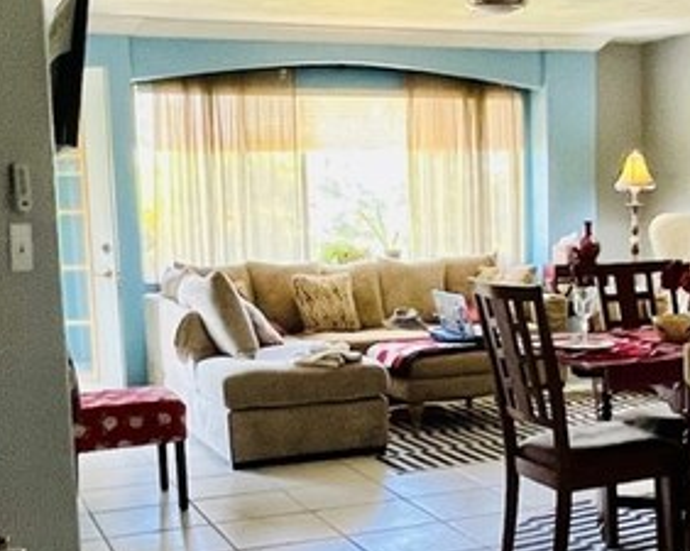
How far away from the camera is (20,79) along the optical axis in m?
2.84

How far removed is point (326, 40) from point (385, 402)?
3.33 metres

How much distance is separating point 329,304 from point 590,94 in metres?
3.15

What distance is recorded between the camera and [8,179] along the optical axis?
9.20ft

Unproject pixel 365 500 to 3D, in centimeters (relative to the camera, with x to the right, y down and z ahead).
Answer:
(9, 97, 460)

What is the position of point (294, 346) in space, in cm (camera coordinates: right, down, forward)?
(-27, 38, 577)

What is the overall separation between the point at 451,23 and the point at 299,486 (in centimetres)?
408

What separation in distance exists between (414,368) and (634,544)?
222 cm

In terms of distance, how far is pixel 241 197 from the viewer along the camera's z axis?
795 centimetres

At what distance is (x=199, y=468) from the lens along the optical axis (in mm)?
5214

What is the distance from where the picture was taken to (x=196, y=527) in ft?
13.8

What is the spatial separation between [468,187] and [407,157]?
0.56m

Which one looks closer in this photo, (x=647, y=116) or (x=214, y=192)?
(x=214, y=192)

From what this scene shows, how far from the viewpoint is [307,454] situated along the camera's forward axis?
5305 mm

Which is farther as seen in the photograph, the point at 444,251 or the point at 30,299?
the point at 444,251

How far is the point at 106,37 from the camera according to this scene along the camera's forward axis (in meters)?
7.21

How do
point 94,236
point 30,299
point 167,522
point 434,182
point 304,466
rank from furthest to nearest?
point 434,182 > point 94,236 > point 304,466 > point 167,522 > point 30,299

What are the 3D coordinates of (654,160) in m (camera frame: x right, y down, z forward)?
(2.50, -0.91, 9.16)

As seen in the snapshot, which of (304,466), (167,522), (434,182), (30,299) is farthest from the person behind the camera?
(434,182)

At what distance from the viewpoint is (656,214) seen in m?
9.12

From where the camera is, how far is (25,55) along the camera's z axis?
2840mm

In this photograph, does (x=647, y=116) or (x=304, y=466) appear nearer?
(x=304, y=466)

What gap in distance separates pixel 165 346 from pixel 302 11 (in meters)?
2.36
